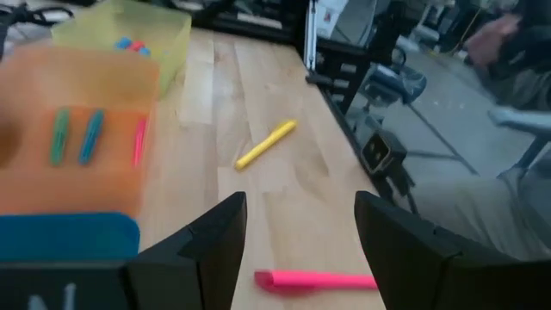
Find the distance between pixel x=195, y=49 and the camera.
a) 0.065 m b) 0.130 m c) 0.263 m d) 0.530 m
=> d) 0.530 m
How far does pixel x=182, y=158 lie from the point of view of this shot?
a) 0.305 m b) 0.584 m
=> a) 0.305 m
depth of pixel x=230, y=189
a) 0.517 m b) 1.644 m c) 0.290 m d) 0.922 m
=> c) 0.290 m
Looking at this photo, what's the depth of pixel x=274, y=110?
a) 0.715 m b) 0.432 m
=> b) 0.432 m
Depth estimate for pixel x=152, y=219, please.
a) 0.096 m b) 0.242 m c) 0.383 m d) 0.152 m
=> b) 0.242 m
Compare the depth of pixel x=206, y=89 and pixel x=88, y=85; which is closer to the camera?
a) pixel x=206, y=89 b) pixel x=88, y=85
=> b) pixel x=88, y=85
